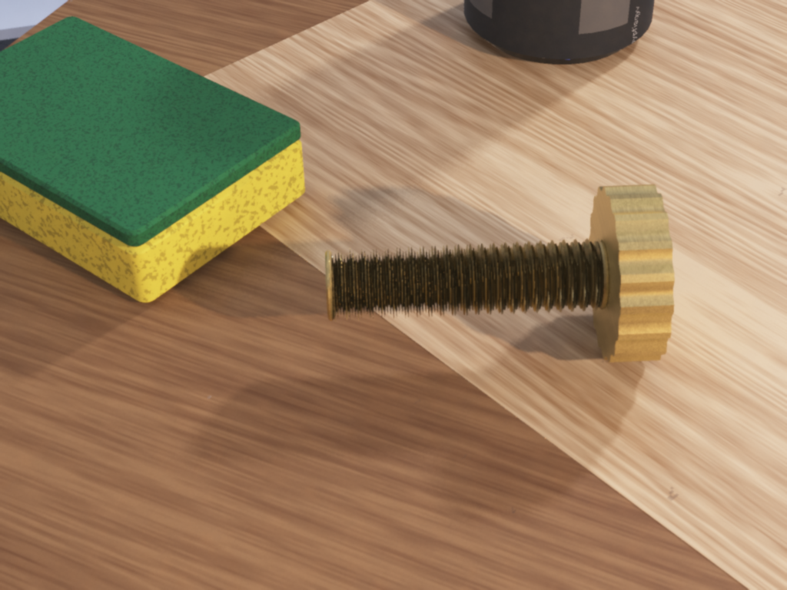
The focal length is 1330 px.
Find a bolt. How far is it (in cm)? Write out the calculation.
Location: (539, 276)
Endpoints: (325, 286), (673, 271)
Apparent size = sqrt((673 - 325)^2 + (286 - 271)^2) = 348 px
Physical size: about 9.0 cm
Distance = focal length * physical size / apparent size = 1330 * 9.0 / 348 = 34.4 cm
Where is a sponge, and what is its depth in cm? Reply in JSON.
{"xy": [134, 157], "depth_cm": 39.7}
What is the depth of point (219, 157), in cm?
39.7
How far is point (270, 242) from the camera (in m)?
0.411
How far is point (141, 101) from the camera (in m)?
0.421
